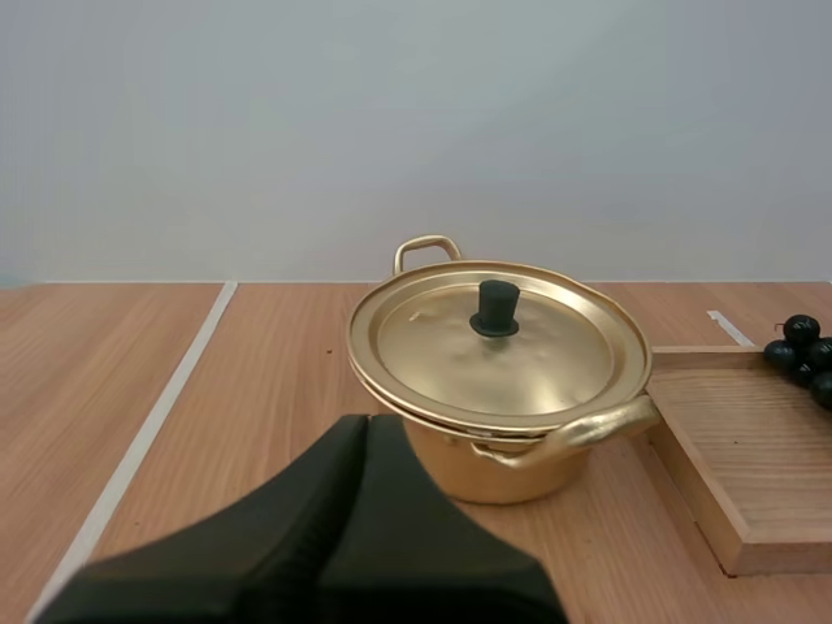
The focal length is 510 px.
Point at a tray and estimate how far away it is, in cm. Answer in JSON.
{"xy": [728, 441], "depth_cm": 30.7}
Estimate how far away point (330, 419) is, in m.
0.328
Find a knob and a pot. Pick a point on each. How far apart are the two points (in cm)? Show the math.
Knob: pixel (494, 307), depth ≈ 27.3 cm
Pot: pixel (501, 462), depth ≈ 23.0 cm
Offset across the image ≈ 7.1 cm
Depth offset = 27.3 − 23.0 = 4.3 cm
Straight-line distance = √(offset across the image² + depth offset²) = √(7.1² + 4.3²) = 8.3 cm
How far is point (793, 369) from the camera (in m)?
0.348
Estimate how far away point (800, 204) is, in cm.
47.4
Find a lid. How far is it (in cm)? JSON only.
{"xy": [520, 358], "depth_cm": 26.6}
